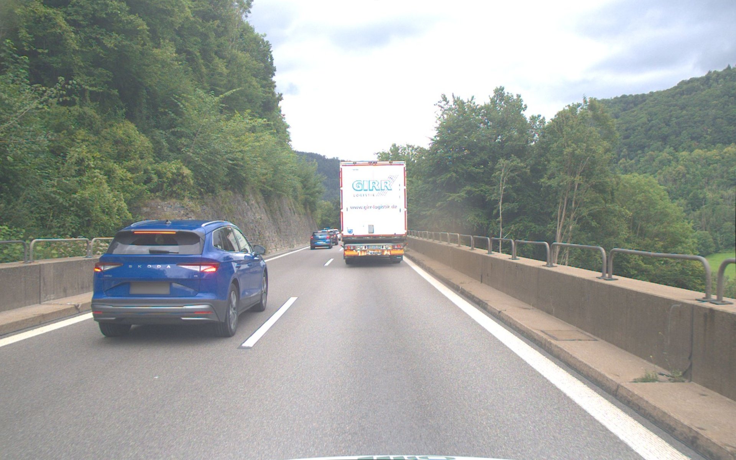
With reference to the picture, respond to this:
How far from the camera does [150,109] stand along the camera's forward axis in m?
31.4

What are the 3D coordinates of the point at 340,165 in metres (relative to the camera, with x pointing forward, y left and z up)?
(22.72, 1.24, 2.11)

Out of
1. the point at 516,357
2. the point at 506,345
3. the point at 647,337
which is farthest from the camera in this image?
the point at 506,345

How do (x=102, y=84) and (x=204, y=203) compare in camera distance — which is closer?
(x=102, y=84)

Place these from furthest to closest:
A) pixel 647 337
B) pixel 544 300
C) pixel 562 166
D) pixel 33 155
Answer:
pixel 562 166
pixel 33 155
pixel 544 300
pixel 647 337

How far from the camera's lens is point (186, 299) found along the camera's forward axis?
23.2 ft

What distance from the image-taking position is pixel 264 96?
6281 cm

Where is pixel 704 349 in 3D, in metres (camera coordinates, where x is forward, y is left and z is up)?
(5.62, -3.00, -1.06)

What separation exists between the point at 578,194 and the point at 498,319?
64350 mm

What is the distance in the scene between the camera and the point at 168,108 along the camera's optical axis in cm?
2966

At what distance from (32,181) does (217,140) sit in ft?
37.2

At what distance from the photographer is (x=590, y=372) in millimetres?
6501

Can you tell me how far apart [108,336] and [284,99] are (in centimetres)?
6774

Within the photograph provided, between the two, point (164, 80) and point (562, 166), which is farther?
point (562, 166)

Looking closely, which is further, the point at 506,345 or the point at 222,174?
the point at 222,174

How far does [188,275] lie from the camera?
23.4ft

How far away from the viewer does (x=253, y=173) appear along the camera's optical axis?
3498 cm

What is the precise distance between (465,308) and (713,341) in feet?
21.1

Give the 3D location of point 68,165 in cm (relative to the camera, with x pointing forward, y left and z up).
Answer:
(1985, 981, 185)

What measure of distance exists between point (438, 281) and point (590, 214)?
65199 millimetres

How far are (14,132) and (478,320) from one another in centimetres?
1299

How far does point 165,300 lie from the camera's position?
22.9 feet

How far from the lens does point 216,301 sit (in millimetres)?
7647
